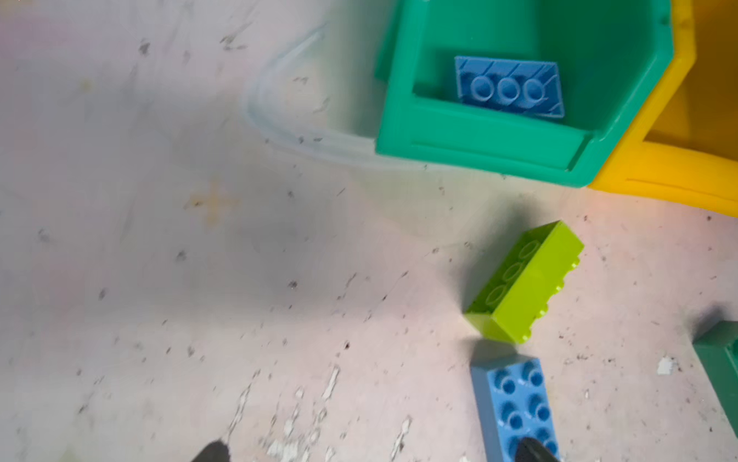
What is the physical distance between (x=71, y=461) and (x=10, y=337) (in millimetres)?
58

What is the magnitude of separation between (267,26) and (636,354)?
29.2 centimetres

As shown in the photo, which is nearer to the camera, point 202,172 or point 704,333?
point 202,172

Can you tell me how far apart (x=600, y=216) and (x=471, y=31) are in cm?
14.0

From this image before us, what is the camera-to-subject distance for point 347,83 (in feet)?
0.72

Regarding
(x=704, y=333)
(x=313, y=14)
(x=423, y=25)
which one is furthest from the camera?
(x=704, y=333)

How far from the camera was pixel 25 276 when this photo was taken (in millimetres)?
169

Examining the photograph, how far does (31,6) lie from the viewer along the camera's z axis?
190mm

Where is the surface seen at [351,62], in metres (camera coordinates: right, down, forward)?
(-0.011, -0.092, 0.221)

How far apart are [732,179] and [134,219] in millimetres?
328

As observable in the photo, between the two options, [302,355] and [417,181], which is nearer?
[302,355]

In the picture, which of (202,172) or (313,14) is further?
(313,14)

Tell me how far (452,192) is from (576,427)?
14.8 cm

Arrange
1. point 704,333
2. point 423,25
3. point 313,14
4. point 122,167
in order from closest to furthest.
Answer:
point 423,25 → point 122,167 → point 313,14 → point 704,333

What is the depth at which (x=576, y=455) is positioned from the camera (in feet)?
0.69

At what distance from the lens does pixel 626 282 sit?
0.781ft

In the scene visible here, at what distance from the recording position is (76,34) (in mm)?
193

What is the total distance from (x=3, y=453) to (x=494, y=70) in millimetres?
294

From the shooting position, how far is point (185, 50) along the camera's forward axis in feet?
0.67

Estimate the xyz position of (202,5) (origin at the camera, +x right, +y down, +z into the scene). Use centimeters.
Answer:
(-9.3, -11.7, 20.9)

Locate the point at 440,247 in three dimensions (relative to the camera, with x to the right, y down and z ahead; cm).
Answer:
(4.1, 1.0, 21.4)

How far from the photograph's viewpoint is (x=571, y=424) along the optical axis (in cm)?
21.4

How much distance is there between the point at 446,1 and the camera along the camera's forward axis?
23.7cm
